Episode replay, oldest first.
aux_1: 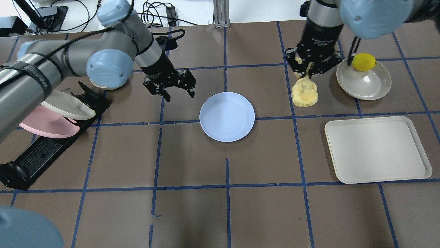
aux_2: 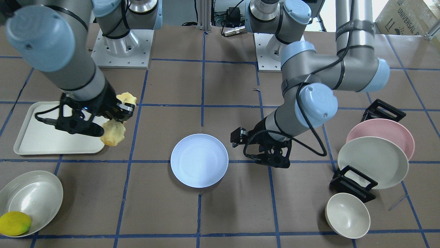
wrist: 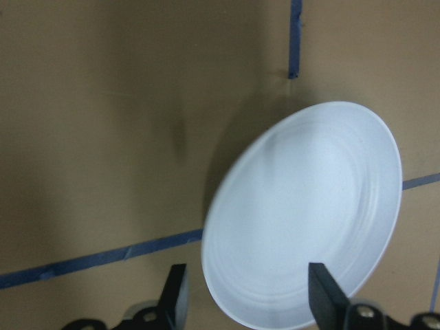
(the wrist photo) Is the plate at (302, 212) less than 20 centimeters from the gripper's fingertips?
yes

